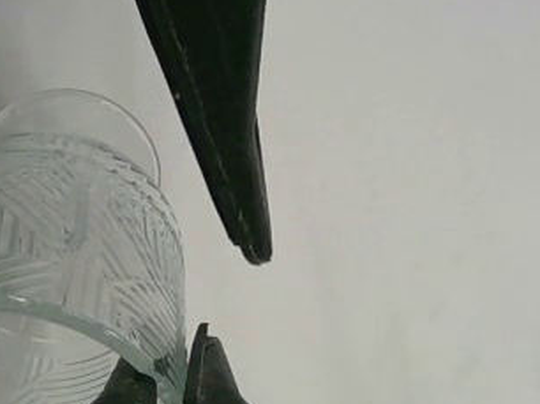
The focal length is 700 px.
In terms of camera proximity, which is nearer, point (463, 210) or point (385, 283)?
point (385, 283)

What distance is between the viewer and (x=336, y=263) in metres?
0.330

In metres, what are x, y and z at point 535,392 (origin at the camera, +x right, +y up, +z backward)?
(0.150, -0.108, -0.397)

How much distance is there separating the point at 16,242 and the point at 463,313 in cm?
29.9

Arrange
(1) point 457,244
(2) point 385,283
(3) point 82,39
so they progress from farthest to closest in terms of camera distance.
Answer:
(1) point 457,244
(2) point 385,283
(3) point 82,39

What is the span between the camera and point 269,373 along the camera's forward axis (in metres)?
0.294

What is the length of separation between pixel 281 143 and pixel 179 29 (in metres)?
0.219

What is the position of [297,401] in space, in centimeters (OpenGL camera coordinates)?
(1.2, -8.7, -29.9)

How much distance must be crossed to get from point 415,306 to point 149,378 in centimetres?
26.0

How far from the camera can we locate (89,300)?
0.376 feet

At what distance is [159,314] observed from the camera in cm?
13.0

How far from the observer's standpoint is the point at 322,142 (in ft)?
1.124

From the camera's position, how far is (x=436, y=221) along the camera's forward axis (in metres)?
0.379

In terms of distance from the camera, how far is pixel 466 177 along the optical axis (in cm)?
40.2

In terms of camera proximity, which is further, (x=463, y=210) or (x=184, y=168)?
(x=463, y=210)

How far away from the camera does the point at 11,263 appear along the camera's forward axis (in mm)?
113

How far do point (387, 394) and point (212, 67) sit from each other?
254mm

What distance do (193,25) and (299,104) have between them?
23.3 centimetres

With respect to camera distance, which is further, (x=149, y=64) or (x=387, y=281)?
(x=387, y=281)

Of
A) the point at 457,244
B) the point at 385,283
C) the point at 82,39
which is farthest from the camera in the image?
the point at 457,244

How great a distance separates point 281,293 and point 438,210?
118 mm

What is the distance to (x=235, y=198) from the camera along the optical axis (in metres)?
0.129

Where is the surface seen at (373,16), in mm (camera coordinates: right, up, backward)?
(54, 98, -385)
